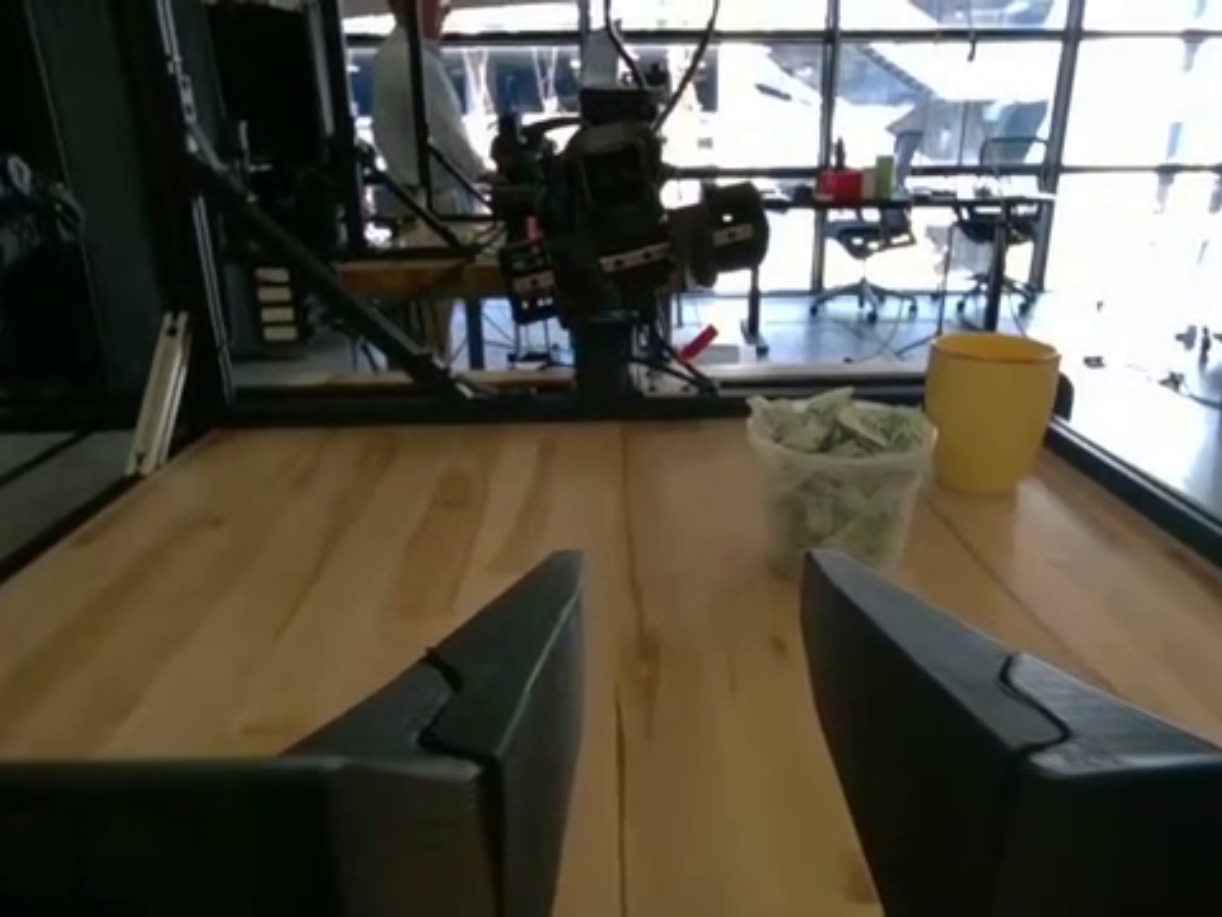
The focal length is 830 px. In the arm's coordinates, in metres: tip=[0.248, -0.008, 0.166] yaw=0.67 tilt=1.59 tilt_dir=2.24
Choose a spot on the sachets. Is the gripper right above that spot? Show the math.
Sachets: pixel (838, 426)
Going straight down, the gripper lands: below the image
Error right in the image ~ 0.098 m
Error up in the image ~ 0.347 m
Image right, in the arm's axes = (cos(yaw), sin(yaw)) = (cos(0.67), sin(0.67)) = (0.784, 0.621)
Image up, in the arm's axes = (-sin(yaw), cos(yaw)) = (-0.621, 0.784)
Move = error right * image right + error up * image up = 0.098 * (0.784, 0.621) + 0.347 * (-0.621, 0.784) = (-0.139, 0.333) m
Goal = tip + move = (0.248, -0.008) + (-0.139, 0.333) = (0.109, 0.325) m
Distance to move = sqrt((-0.139)**2 + 0.333**2) = 0.361 m
Lined up (within 0.02 m)? 0.361 >= 0.02, so no
